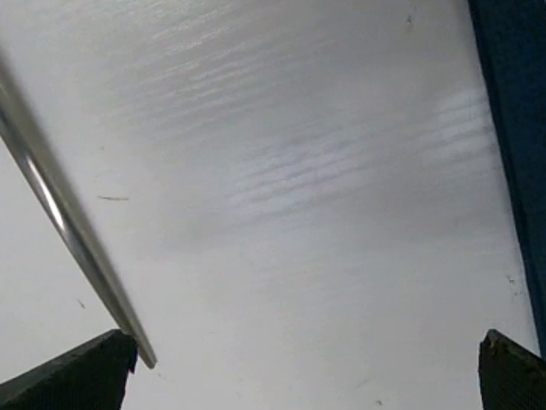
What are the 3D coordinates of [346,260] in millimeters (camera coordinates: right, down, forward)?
(27, 21, 220)

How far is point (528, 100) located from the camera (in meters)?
0.18

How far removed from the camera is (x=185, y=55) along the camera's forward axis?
0.19m

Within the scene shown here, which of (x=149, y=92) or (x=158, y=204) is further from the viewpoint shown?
(x=158, y=204)

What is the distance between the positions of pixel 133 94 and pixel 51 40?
0.090 feet

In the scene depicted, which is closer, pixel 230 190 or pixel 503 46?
pixel 503 46

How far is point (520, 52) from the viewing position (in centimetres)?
17.2

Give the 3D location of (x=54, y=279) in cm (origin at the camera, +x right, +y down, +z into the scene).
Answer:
(-8.6, 3.0, 24.3)

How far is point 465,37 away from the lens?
0.17 m

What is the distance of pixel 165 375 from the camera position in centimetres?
26.6

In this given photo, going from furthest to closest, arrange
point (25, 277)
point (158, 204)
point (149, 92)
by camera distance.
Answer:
point (25, 277) → point (158, 204) → point (149, 92)

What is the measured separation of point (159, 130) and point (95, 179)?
3.2 centimetres

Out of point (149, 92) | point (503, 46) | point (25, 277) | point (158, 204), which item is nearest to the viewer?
point (503, 46)

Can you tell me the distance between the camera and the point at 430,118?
0.19 m

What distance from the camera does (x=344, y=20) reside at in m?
0.18

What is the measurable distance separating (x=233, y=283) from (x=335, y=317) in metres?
0.04

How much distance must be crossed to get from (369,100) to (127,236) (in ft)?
0.34

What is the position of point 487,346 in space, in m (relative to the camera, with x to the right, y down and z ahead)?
(0.051, 0.034, 0.138)

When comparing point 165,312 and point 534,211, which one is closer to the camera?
point 534,211

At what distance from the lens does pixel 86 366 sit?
0.13 metres

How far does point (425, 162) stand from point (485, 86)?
0.03 metres

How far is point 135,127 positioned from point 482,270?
13.1 cm

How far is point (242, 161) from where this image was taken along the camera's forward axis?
204mm
